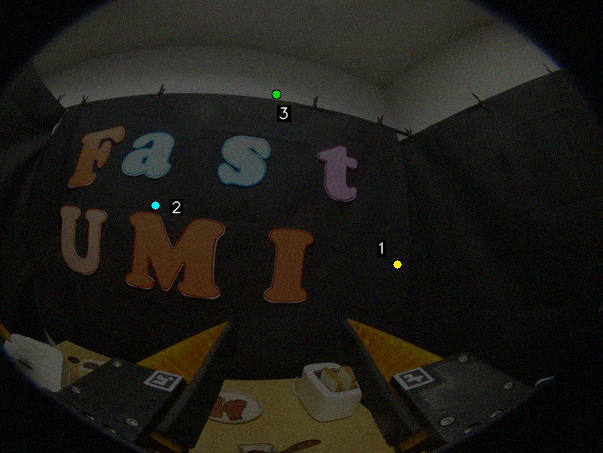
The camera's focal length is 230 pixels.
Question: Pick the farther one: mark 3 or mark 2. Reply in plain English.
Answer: Between mark 2 and mark 3, the one that lies farther from the camera is mark 3.

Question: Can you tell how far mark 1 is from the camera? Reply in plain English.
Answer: By my estimate, mark 1 is 90.8 cm from the camera.

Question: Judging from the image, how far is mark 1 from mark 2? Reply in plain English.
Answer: The distance separating mark 1 and mark 2 is roughly 100.3 cm.

